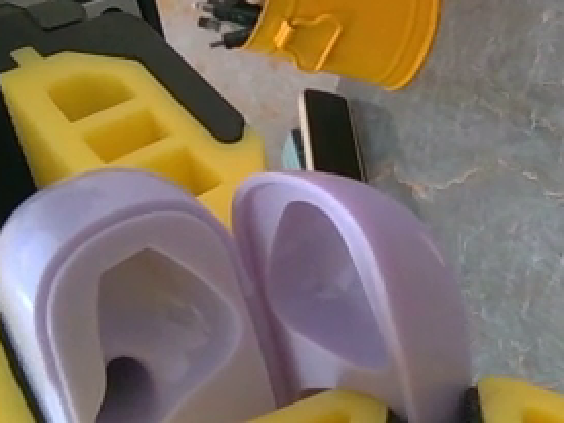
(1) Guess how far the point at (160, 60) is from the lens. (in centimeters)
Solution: The camera is 13.3 cm from the point at (160, 60).
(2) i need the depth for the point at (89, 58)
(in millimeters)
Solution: I'd say 132 mm.
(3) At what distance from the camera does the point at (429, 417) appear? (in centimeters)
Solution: 8.3 cm.
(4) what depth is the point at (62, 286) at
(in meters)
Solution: Estimated at 0.079 m.
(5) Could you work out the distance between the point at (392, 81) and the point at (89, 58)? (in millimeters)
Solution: That's roughly 425 mm.
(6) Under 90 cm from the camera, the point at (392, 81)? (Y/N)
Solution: Y
